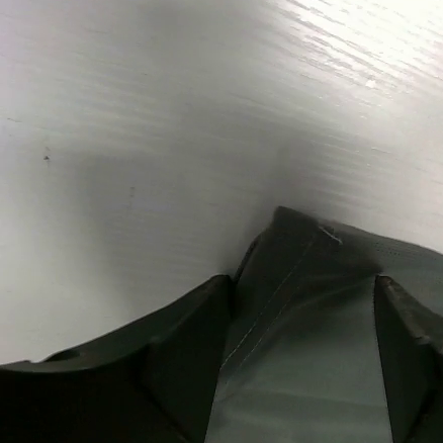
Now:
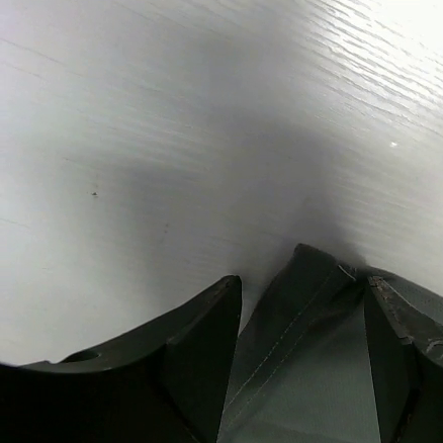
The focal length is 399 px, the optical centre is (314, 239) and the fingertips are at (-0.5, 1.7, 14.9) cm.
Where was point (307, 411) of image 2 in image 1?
[299, 374]
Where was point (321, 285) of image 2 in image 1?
[304, 251]
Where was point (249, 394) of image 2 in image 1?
[235, 365]
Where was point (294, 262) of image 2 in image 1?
[274, 228]
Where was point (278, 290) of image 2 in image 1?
[259, 258]
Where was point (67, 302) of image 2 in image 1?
[27, 283]
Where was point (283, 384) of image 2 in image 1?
[271, 351]
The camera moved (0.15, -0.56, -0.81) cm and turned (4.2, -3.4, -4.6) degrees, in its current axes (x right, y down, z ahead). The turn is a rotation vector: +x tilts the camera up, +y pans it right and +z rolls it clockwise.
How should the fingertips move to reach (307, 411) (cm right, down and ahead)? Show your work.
Same point in image 1: (299, 374)
Lens distortion: small
Without the rotation = (299, 374) rotated by (-4.2, 3.4, 4.6) degrees = (310, 407)
Parallax in y = 407 - 411 = -4 px, too small to triangulate
Estimated depth ≈ 18.2 cm
Right of the camera = (x - centre x) * depth / focal length = (307 - 314) * 18.2 / 399 = -0.3 cm
Down from the camera = (y - centre y) * depth / focal length = (411 - 239) * 18.2 / 399 = 7.8 cm
From the fingertips = (right, down, depth) - fingertips = (-0.3, 7.8, 18.2) - (-0.5, 1.7, 14.9) = (0.2, 6.1, 3.3) cm
Would closing now pinch that exact spot? no
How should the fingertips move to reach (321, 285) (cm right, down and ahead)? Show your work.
Same point in image 1: (304, 251)
Lens distortion: small
Without the rotation = (304, 251) rotated by (-4.2, 3.4, 4.6) degrees = (326, 280)
Parallax in x = 326 - 321 = 5 px, too small to triangulate
Estimated depth ≈ 15.0 cm
Right of the camera = (x - centre x) * depth / focal length = (321 - 314) * 15.0 / 399 = 0.3 cm
Down from the camera = (y - centre y) * depth / focal length = (285 - 239) * 15.0 / 399 = 1.7 cm
From the fingertips = (right, down, depth) - fingertips = (0.3, 1.7, 15.0) - (-0.5, 1.7, 14.9) = (0.8, 0.0, 0.1) cm
Would closing now pinch that exact spot? yes
